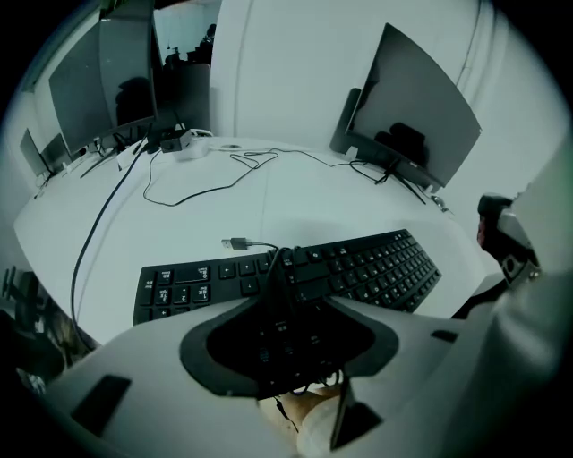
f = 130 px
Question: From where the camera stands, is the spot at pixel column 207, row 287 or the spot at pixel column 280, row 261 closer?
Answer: spot at pixel column 207, row 287

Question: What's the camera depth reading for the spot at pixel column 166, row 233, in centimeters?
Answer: 15.4

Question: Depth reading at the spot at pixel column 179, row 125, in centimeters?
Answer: 32.9

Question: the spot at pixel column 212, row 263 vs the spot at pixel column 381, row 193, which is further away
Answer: spot at pixel column 381, row 193

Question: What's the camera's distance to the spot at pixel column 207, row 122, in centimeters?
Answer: 35.2

